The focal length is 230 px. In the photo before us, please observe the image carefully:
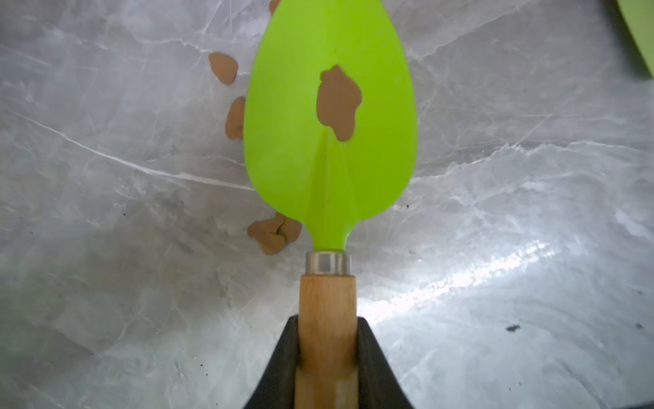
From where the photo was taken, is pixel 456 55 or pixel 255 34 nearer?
pixel 456 55

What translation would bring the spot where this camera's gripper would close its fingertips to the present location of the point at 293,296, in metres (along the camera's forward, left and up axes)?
(0.092, 0.026, -0.022)

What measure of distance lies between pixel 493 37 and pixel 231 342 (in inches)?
11.68

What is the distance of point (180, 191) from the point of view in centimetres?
20.8

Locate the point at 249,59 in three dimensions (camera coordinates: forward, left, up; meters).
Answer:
(0.190, 0.063, 0.111)

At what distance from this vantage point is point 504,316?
156mm

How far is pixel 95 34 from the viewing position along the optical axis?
0.737ft

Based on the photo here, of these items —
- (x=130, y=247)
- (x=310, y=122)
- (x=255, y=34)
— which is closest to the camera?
(x=310, y=122)

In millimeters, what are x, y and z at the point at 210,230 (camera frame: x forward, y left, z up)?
(203, 102, -24)

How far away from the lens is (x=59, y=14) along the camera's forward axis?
0.23 meters

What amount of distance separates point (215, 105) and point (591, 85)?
266 millimetres

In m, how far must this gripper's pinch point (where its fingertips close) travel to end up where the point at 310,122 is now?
0.08

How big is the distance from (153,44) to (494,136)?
0.964 ft

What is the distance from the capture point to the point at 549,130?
0.15 m

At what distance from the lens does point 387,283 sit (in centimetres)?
17.1

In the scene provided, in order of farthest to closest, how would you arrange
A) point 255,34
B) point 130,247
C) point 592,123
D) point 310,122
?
point 130,247 → point 255,34 → point 592,123 → point 310,122

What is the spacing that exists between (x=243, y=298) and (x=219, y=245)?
0.158ft

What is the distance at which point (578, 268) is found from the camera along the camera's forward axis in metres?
0.15

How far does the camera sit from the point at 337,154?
9.6 cm

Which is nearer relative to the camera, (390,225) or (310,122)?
(310,122)

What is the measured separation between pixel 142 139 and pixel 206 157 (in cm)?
7.2

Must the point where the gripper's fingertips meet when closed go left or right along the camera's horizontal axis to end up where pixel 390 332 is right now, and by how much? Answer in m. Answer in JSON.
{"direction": "right", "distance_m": 0.049}

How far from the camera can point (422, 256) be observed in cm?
16.6

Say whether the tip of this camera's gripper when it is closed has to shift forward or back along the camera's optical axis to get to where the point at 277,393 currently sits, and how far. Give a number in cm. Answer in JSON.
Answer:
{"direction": "back", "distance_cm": 3.5}

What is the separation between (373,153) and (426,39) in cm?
12.2

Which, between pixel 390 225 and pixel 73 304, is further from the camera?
pixel 73 304

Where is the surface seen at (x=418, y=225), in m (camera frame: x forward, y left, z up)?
(0.166, -0.067, -0.016)
